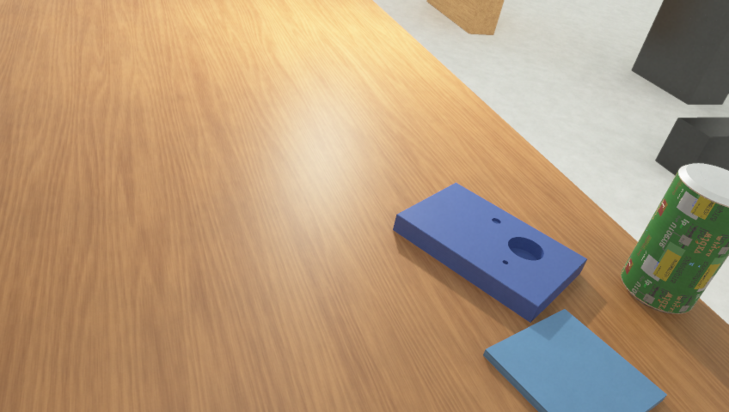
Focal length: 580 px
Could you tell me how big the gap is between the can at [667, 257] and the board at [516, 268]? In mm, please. 38 mm
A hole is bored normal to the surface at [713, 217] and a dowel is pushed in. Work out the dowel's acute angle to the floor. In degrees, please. 0 degrees
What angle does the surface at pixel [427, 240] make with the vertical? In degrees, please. 1 degree
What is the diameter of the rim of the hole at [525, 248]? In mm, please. 33 mm
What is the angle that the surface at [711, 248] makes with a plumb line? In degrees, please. 0 degrees
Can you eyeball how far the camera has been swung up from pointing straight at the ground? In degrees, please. 56 degrees
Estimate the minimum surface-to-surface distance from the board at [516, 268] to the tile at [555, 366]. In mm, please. 6 mm
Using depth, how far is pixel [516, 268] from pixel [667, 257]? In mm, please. 125 mm
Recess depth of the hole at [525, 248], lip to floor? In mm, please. 14 mm
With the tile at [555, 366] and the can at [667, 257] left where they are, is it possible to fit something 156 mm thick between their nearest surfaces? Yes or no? no
